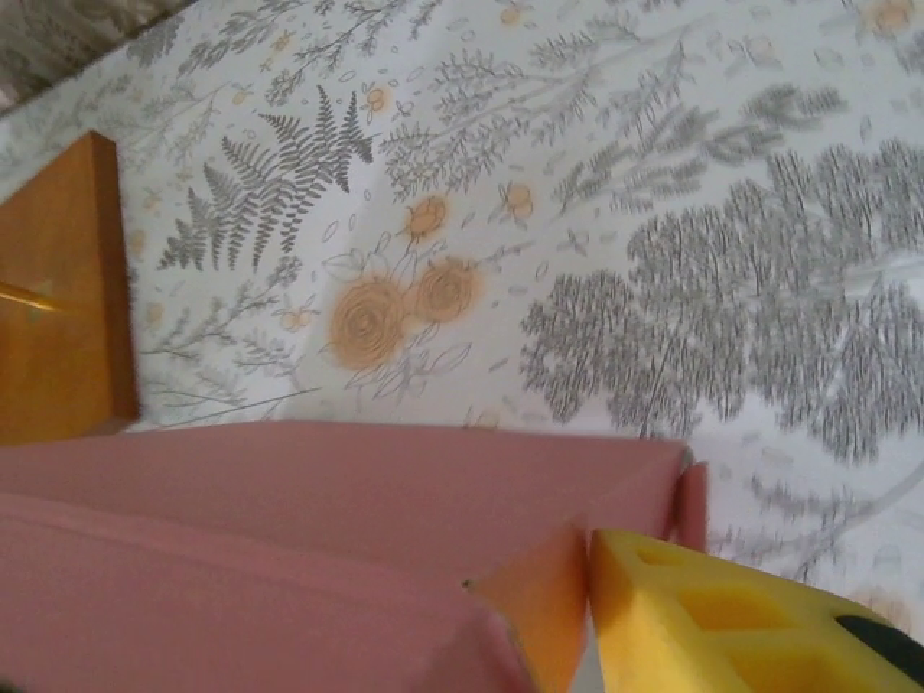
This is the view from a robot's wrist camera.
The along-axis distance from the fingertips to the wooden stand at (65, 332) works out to 24 centimetres.
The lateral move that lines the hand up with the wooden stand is 24 centimetres left.
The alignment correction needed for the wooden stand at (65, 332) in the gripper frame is 24 centimetres left and 6 centimetres down.
